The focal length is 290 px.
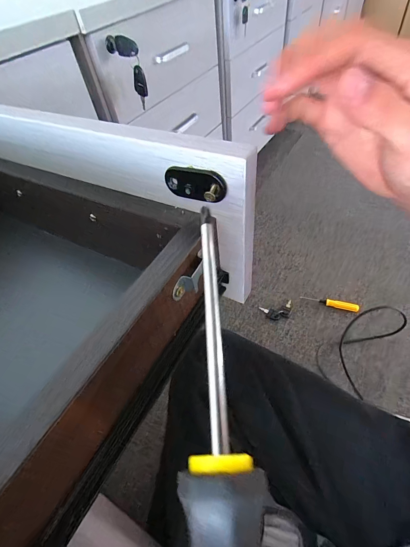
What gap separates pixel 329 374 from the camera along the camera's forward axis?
575mm

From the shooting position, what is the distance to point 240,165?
0.499ft

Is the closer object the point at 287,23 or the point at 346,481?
the point at 346,481

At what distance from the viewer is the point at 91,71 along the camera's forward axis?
1.471 feet

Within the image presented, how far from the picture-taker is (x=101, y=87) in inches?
18.42

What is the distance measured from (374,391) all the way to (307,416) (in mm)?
293

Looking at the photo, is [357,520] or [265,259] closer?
[357,520]

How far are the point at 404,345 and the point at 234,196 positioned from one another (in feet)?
2.018

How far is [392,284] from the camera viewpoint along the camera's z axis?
0.702m

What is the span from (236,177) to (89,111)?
0.429m

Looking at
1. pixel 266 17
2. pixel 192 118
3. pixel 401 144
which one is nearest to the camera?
pixel 401 144

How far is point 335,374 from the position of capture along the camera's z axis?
57.3 cm

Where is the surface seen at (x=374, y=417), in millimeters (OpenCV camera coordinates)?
(218, 185, 370)

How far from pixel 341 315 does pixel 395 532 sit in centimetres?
40.9

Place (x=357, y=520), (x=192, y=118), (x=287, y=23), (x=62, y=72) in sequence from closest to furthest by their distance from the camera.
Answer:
1. (x=357, y=520)
2. (x=62, y=72)
3. (x=192, y=118)
4. (x=287, y=23)

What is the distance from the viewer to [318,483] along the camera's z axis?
320 mm

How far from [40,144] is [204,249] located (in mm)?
193

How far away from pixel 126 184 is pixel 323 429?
0.342m

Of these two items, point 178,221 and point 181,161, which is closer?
point 181,161

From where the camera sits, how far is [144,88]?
1.536ft

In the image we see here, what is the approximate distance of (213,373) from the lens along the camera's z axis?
9.7cm

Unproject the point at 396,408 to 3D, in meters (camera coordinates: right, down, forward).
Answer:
(0.349, 0.247, 0.523)

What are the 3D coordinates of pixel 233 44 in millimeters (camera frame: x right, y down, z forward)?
(68, -558, 699)
